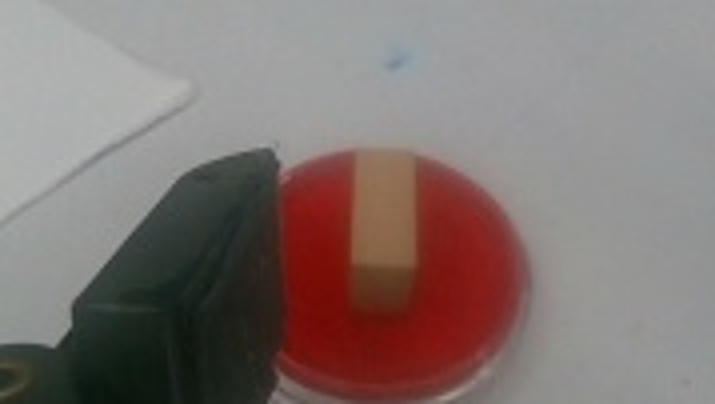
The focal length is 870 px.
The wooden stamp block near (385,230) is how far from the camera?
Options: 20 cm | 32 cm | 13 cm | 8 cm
20 cm
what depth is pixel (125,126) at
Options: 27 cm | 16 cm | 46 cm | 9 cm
27 cm
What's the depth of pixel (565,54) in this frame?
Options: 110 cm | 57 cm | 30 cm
30 cm
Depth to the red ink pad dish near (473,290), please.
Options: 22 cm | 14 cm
22 cm
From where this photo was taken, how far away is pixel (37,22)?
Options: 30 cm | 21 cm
30 cm
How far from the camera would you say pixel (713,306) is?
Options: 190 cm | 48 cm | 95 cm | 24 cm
24 cm
